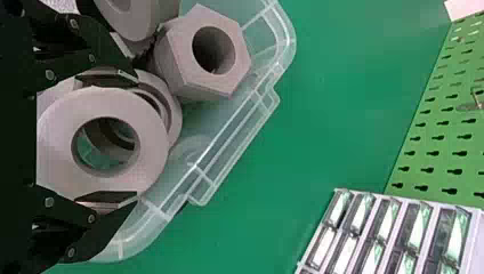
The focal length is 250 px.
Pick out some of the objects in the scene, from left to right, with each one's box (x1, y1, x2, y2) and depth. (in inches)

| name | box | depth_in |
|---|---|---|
| clear plastic bin | [92, 0, 297, 263] | 8.6 |
| gray hexagonal nut | [152, 5, 251, 100] | 12.0 |
| green perforated pegboard | [386, 13, 484, 208] | 21.8 |

